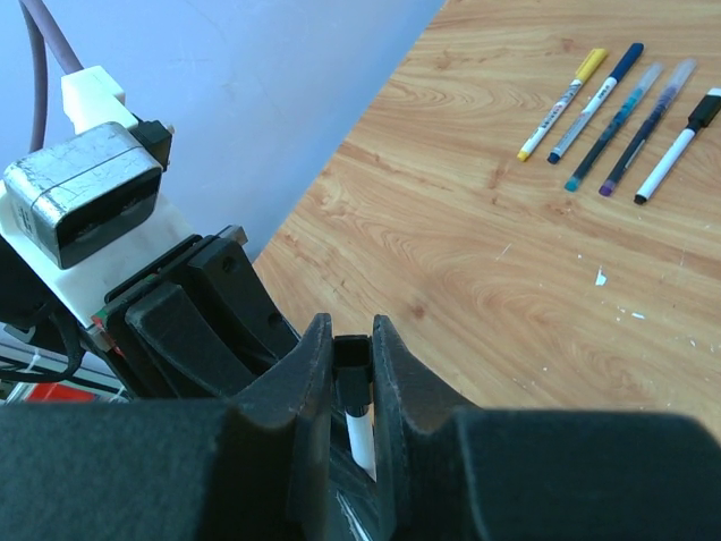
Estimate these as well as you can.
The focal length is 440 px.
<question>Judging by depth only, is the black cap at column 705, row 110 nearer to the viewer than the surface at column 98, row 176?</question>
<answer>No</answer>
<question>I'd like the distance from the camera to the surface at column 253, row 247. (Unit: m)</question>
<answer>0.791 meters</answer>
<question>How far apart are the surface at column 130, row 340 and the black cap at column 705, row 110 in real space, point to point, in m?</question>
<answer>0.442 meters</answer>
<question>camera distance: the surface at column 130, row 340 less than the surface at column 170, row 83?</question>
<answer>Yes</answer>
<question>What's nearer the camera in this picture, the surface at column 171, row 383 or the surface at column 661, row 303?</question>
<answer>The surface at column 171, row 383</answer>
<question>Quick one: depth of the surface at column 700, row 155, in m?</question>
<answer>0.353 meters</answer>
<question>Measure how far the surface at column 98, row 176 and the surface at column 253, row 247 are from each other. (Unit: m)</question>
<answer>0.660 meters</answer>
